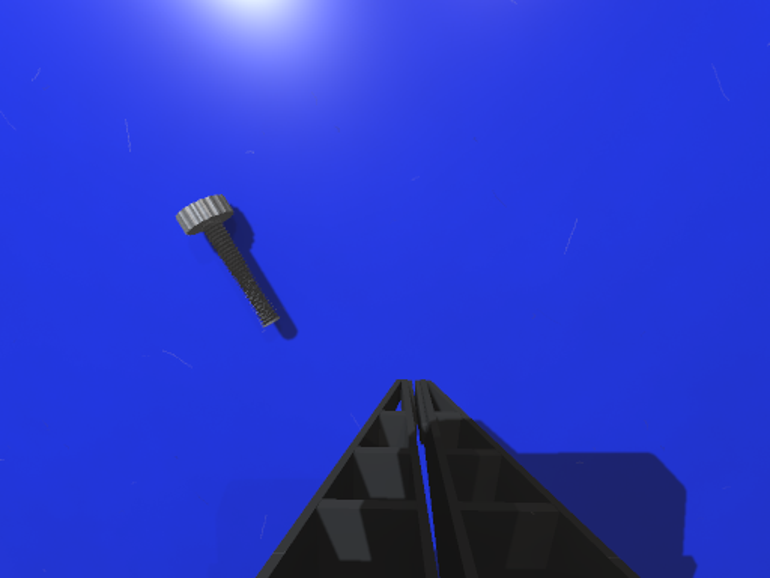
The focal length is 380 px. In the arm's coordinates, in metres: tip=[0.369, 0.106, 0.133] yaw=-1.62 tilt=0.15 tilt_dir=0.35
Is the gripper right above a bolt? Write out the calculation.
Bolt: pixel (209, 222)
Where the gripper would land: (409, 326)
Gap right in the image ≈ -0.076 m
Gap up in the image ≈ 0.040 m
Image right, in the arm's axes = (cos(yaw), sin(yaw)) = (cos(-1.62), sin(-1.62)) = (-0.049, -0.999)
Image up, in the arm's axes = (-sin(yaw), cos(yaw)) = (0.999, -0.049)
Move = gap right × image right + gap up × image up = -0.076 × (-0.049, -0.999) + 0.040 × (0.999, -0.049) = (0.044, 0.074) m
Target = tip + move = (0.369, 0.106) + (0.044, 0.074) = (0.413, 0.180) m
Distance to move = √(0.044² + 0.074²) = 0.086 m
Lined up (within 0.02 m)? 0.086 ≥ 0.02, so no
